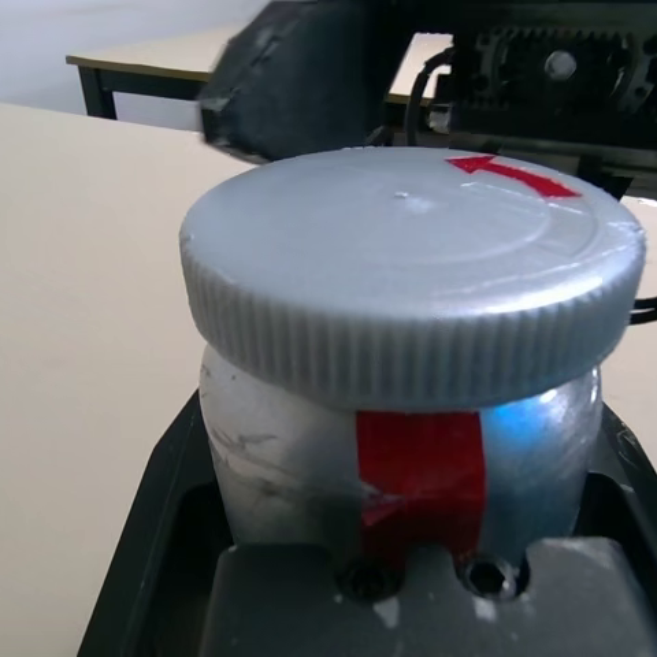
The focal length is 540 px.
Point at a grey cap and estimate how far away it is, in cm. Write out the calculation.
Pixel: (389, 279)
Endpoints: (186, 279), (638, 279)
Span in the image = 638 − 186 = 452 px
True span ≈ 5.4 cm
Depth = focal length × true span / span in the image = 540 × 5.4 / 452 = 6.5 cm
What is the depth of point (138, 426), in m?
0.270
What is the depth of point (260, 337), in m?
0.060
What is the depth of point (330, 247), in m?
0.065
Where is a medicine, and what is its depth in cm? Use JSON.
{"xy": [411, 311], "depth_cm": 5.5}
